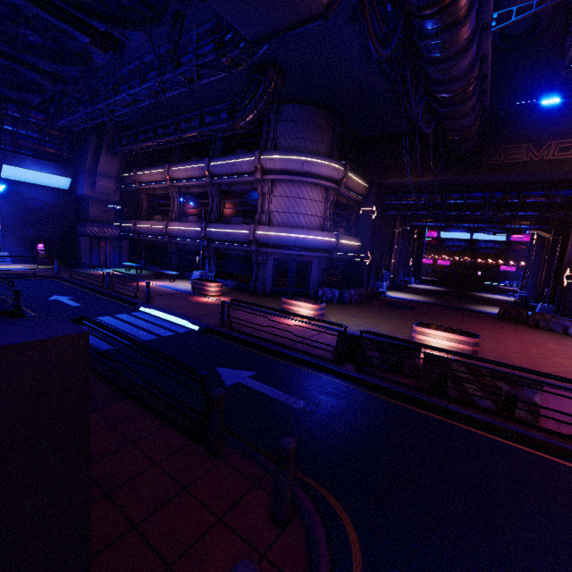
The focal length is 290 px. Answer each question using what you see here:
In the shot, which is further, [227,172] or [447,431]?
[227,172]

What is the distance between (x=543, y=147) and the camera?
17.2m

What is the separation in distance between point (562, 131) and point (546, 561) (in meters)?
22.3

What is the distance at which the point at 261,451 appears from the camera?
16.6ft

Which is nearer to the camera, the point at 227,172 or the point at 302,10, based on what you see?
the point at 302,10

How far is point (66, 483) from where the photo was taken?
6.92 feet

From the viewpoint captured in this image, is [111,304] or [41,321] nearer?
[41,321]

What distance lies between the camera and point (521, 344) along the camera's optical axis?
42.6 feet

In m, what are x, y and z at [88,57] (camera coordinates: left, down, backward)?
(9.85, -11.41, -14.29)

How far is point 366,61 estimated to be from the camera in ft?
45.6

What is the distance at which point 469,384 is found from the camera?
23.5 ft

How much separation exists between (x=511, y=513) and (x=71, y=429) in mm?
5871

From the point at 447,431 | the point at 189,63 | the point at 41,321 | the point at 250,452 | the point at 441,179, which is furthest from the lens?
the point at 441,179

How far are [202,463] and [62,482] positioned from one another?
2725 mm

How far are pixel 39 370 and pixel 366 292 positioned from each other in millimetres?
21290

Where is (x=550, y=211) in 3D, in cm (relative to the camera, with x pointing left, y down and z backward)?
(-1929, -545, -2089)

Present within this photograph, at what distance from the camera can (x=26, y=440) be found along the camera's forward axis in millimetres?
1871

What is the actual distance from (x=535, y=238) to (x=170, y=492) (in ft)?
135

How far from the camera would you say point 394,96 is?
1670cm

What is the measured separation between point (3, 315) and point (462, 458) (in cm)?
719

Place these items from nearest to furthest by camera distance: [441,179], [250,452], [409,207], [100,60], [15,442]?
[15,442]
[250,452]
[100,60]
[441,179]
[409,207]

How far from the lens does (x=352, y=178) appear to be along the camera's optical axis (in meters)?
20.5

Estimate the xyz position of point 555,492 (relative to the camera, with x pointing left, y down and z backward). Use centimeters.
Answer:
(-448, 342, -475)
